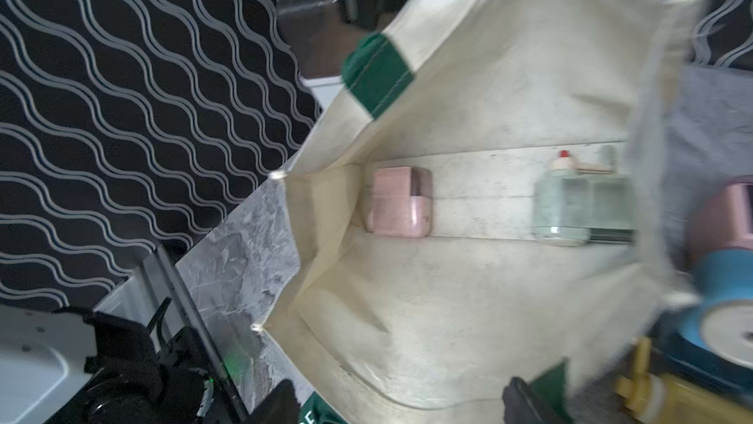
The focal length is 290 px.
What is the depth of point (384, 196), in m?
0.357
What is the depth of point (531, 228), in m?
0.332
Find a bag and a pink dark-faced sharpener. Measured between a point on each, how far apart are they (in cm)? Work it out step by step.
Bag: at (517, 68), depth ≈ 26.2 cm
Pink dark-faced sharpener: at (402, 192), depth ≈ 34.7 cm
Offset in the image plane ≈ 14.1 cm
Depth offset = 34.7 - 26.2 = 8.5 cm
Total distance = √(offset in the image plane² + depth offset²) = √(14.1² + 8.5²) = 16.5 cm
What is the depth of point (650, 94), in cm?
13.8
